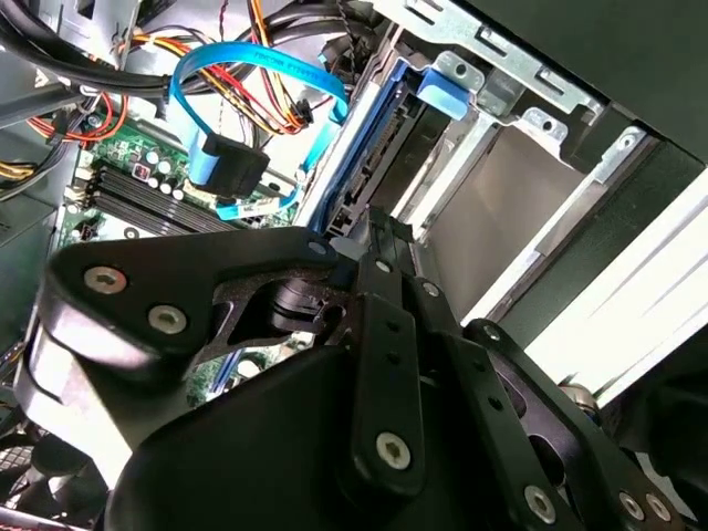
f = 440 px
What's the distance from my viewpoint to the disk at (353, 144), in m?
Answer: 0.165 m
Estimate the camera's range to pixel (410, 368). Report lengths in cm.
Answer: 8.2 cm
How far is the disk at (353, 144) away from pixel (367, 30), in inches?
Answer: 3.6 in
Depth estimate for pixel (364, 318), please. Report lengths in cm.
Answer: 9.0 cm
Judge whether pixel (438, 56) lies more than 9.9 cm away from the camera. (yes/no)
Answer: yes
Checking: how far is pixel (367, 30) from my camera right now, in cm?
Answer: 22.0 cm
